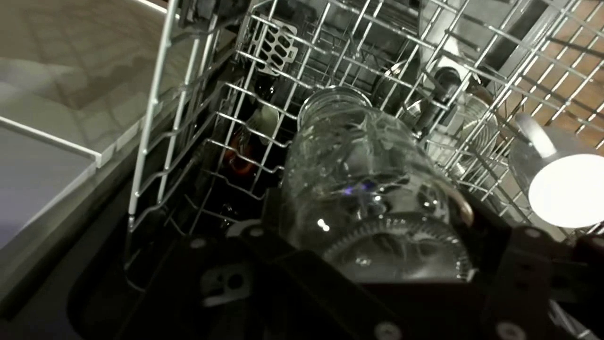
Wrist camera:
(1) does the spot at pixel [84, 59] sit closer to the lens than the spot at pixel [572, 17] does
Solution: no
(2) How much depth separates the spot at pixel [544, 301] from the spot at pixel [541, 187], in millimeters? No need to be exact.
Solution: about 264 mm
(3) Guess how far the spot at pixel [437, 266] is from the lens. In millimeters, please. No need to be exact.
Solution: about 125 mm
